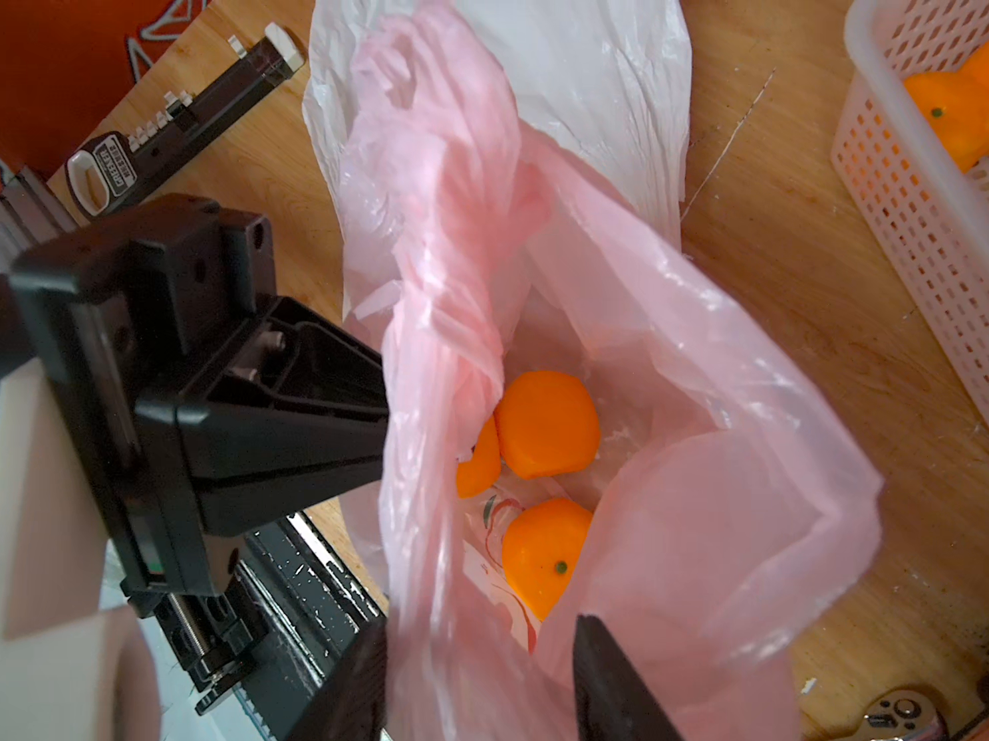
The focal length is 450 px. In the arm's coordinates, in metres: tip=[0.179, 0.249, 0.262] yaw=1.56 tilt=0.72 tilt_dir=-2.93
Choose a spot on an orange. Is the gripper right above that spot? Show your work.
Orange: pixel (546, 533)
Spot straight below the gripper: (545, 551)
Gap right in the picture ≈ 0.001 m
Gap up in the picture ≈ 0.010 m
Picture right, in the arm's axes = (cos(yaw), sin(yaw)) = (cos(1.56), sin(1.56)) = (0.011, 1.000)
Picture up, in the arm's axes = (-sin(yaw), cos(yaw)) = (-1.000, 0.011)
Move = gap right × picture right + gap up × picture up = 0.001 × (0.011, 1.000) + 0.010 × (-1.000, 0.011) = (-0.010, 0.001) m
Goal = tip + move = (0.179, 0.249) + (-0.010, 0.001) = (0.169, 0.250) m
Length of the move = √((-0.010)² + 0.001²) = 0.010 m
Lined up (within 0.02 m)? 0.010 < 0.02, so yes
